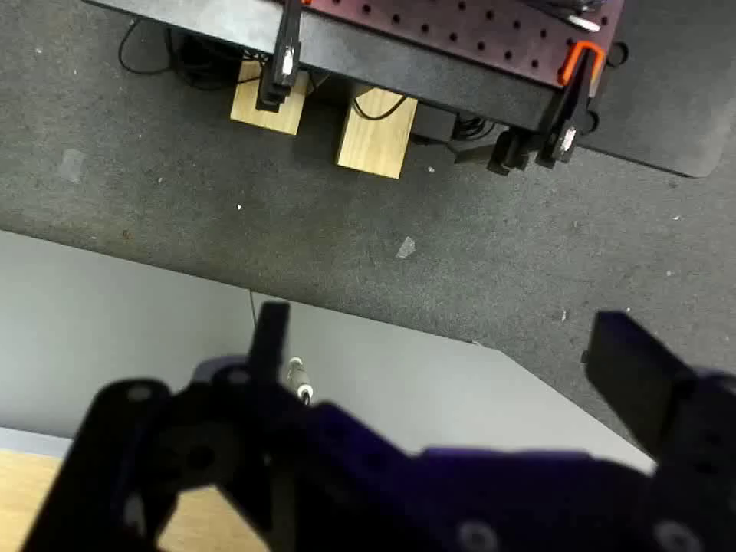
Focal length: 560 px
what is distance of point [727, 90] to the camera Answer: The depth is 0.57 meters.
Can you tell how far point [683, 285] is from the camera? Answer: Point [683, 285] sits about 1.53 meters away.
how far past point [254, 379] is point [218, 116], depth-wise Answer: About 1.12 meters further away.
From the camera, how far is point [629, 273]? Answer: Roughly 1.49 meters.
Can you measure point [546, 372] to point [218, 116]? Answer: Roughly 1.01 meters in a straight line.
